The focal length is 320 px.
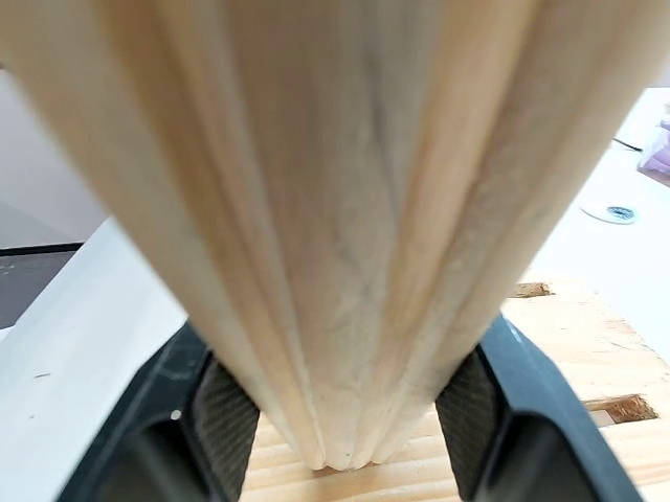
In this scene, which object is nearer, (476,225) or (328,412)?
(476,225)

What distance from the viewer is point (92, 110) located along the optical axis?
3.1 cm

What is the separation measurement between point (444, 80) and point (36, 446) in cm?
24.9

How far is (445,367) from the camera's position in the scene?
63 millimetres

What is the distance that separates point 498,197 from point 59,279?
1.179ft

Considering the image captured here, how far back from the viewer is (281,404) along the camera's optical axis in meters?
0.069

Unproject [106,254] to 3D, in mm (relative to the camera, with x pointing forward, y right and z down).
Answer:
(303, -225, -5)

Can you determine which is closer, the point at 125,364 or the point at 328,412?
the point at 328,412

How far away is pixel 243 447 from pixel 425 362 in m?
0.044

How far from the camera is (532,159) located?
0.037 meters

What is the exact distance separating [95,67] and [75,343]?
0.856 ft

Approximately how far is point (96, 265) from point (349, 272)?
333mm

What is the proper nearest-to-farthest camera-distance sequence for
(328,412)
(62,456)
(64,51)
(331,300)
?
(64,51) → (331,300) → (328,412) → (62,456)

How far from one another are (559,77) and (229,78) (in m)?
0.033

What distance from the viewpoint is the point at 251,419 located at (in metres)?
0.073

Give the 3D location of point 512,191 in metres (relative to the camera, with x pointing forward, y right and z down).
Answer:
(0.039, 0.021, -0.008)

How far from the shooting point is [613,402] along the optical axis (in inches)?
5.60

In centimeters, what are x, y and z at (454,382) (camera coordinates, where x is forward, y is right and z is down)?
(6.6, 2.3, 2.6)

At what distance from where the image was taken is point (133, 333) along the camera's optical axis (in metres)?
0.224

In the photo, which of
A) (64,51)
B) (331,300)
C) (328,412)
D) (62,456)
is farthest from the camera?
(62,456)

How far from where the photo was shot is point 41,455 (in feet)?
0.533

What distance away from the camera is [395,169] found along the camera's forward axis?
0.121 feet

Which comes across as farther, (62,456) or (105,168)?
(62,456)
